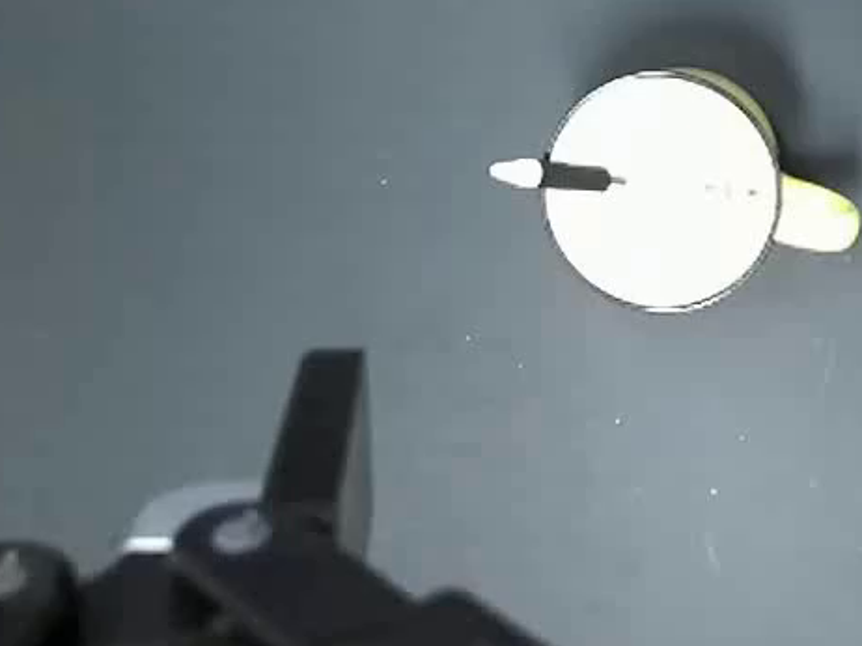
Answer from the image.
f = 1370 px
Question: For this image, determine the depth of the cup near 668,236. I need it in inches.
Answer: 21.6 in.

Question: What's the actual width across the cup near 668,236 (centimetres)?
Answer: 9.7 cm.

